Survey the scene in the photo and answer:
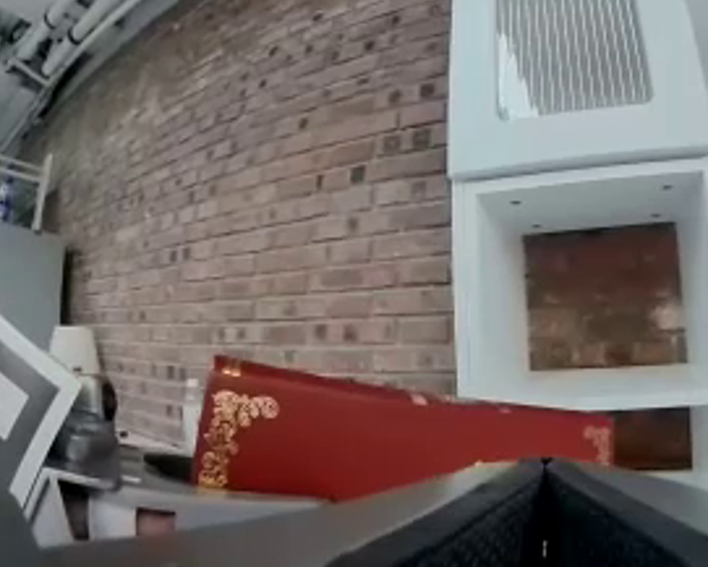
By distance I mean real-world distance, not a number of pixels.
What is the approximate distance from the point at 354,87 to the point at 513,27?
0.620 m

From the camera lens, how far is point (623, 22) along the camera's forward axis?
0.329 m

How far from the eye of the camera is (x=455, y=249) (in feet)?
1.437

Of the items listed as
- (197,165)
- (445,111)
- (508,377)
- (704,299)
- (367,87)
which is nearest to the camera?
(704,299)

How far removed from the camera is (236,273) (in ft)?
3.795

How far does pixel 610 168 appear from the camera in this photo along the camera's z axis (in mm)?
337

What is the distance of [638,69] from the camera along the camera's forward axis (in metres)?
0.316

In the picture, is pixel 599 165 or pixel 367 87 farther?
pixel 367 87

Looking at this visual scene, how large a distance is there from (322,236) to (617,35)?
758 millimetres

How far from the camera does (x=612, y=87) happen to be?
0.333 meters

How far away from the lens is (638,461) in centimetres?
52.1

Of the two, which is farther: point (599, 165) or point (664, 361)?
point (664, 361)

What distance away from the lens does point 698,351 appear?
1.164 ft

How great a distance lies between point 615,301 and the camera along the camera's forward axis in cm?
56.8

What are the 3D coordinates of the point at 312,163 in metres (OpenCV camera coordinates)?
(-0.114, -0.295, 1.027)

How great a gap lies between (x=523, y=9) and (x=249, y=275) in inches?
35.89

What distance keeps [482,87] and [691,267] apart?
14.01 inches

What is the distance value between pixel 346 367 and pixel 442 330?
0.822 ft

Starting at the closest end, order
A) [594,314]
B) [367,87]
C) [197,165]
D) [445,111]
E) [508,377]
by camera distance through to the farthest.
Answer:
[508,377] < [594,314] < [445,111] < [367,87] < [197,165]

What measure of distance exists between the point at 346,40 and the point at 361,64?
0.116 metres

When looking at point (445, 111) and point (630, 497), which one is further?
point (445, 111)

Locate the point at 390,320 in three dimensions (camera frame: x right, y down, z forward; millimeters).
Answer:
(74, 77, 849)

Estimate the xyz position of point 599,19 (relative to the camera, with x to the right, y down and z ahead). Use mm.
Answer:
(257, -323, 347)
